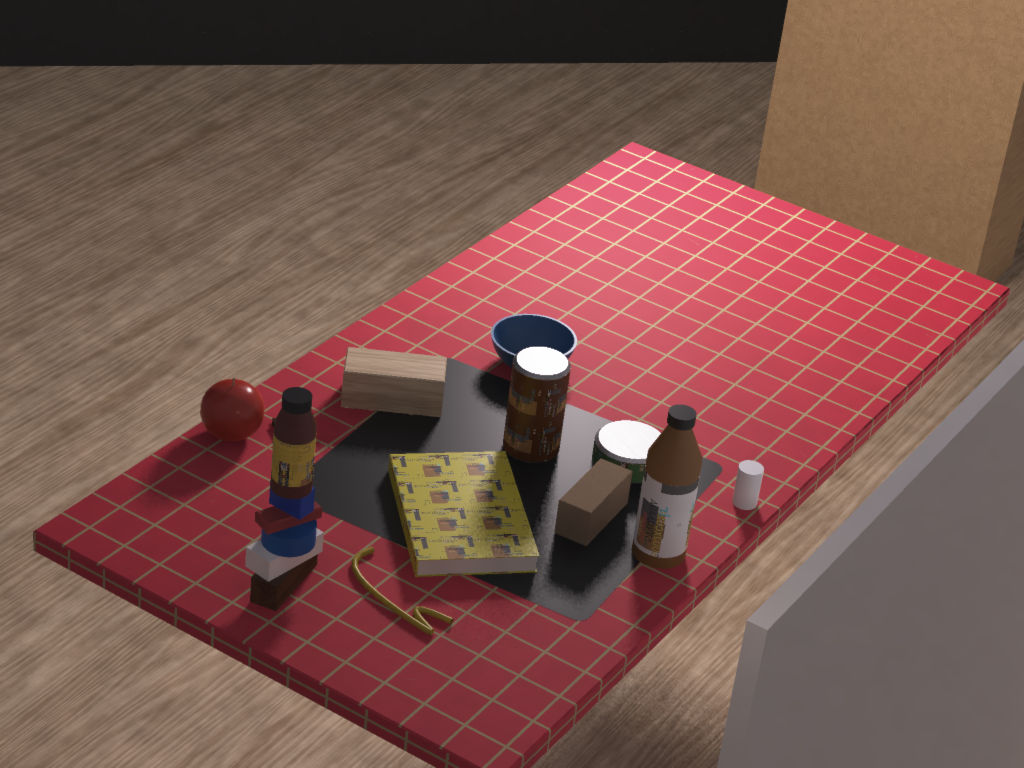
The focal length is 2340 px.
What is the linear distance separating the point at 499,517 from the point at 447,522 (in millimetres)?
59

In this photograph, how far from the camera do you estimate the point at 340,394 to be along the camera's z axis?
2762 mm

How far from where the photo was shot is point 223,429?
2.624 meters

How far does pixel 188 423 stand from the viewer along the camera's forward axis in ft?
13.643

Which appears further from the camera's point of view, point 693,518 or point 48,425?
point 48,425

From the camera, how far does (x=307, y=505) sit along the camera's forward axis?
2391mm

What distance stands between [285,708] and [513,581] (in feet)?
3.763

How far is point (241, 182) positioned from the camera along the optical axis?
16.141 ft

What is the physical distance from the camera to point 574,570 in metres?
2.523

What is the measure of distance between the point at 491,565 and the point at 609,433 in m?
0.270

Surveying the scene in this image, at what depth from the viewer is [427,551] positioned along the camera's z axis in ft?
8.158

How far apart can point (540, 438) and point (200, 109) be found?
2706 mm

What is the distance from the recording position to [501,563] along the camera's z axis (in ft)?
8.200

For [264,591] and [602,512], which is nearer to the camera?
[264,591]

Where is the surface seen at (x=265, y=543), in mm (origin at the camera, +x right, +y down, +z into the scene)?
(-253, 164, 2402)

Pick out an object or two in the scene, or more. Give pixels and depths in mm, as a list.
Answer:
- can (625, 446): 2670 mm

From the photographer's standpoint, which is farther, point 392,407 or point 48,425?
point 48,425

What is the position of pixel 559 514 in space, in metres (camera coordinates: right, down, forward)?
(0.052, 0.143, 2.559)
